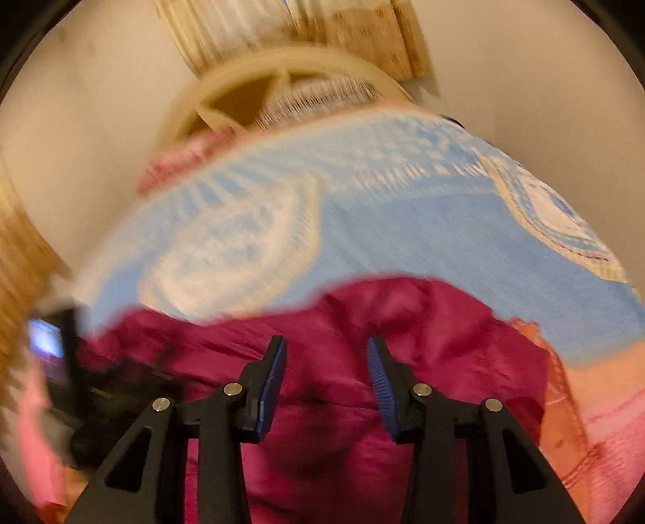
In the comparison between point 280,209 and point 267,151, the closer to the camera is point 280,209.
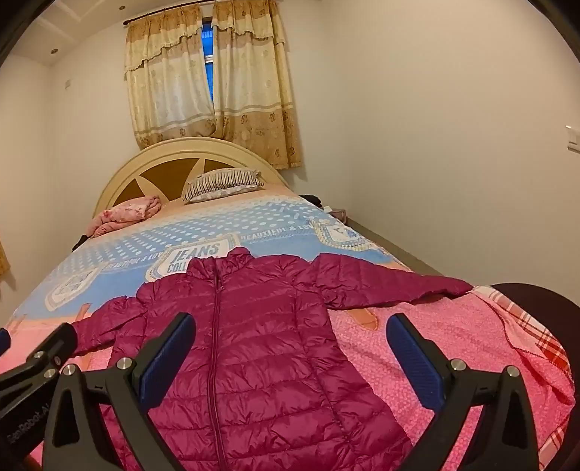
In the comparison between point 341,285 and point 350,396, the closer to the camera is point 350,396.
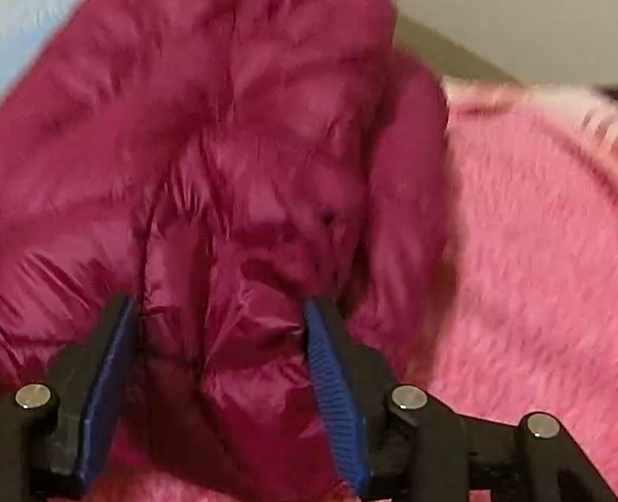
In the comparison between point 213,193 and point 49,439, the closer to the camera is point 49,439.
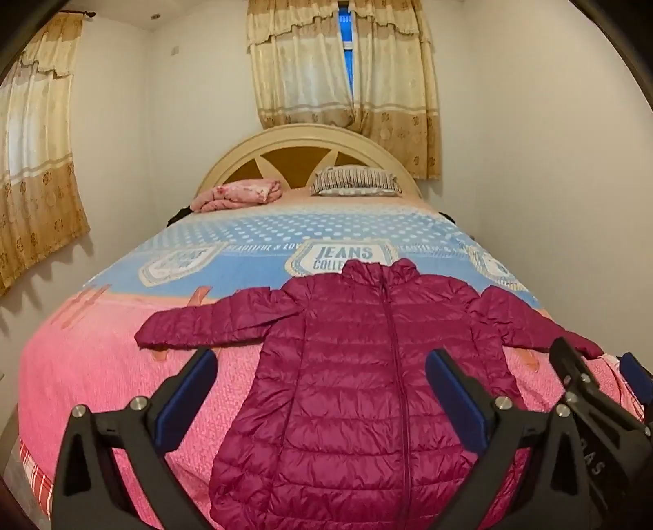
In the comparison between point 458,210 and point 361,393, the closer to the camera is point 361,393.
